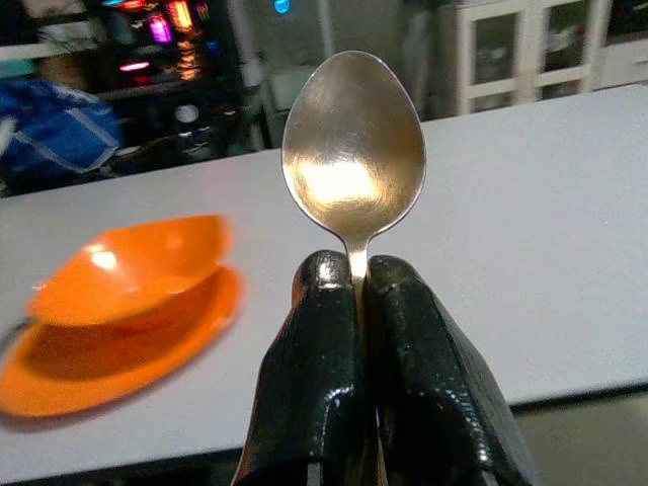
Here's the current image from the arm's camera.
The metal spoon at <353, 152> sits 11.7 cm from the camera.
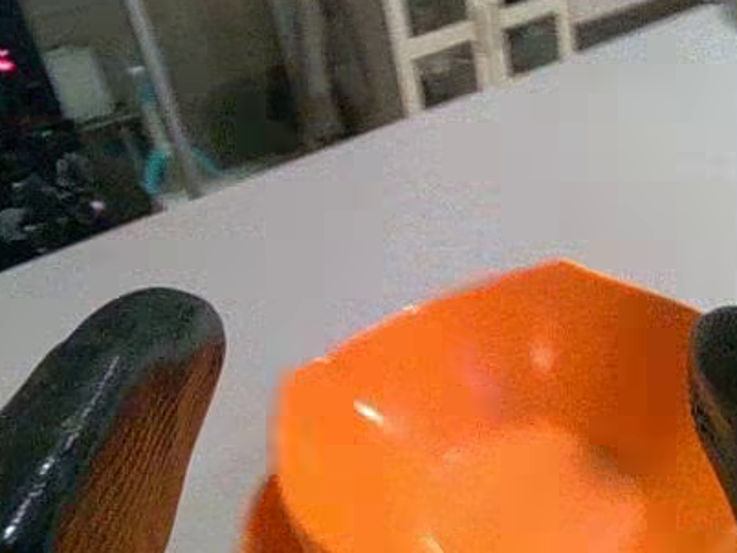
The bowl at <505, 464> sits 31.6 cm from the camera.
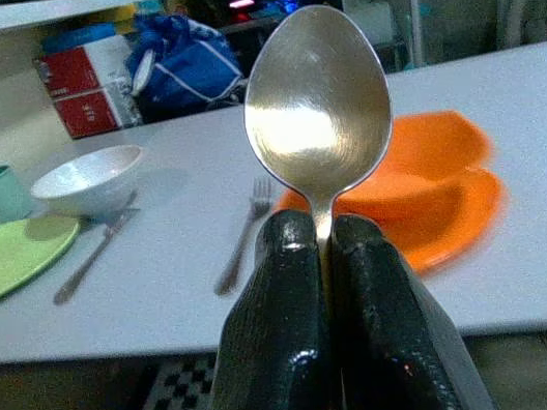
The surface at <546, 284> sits 27.0 cm from the camera.
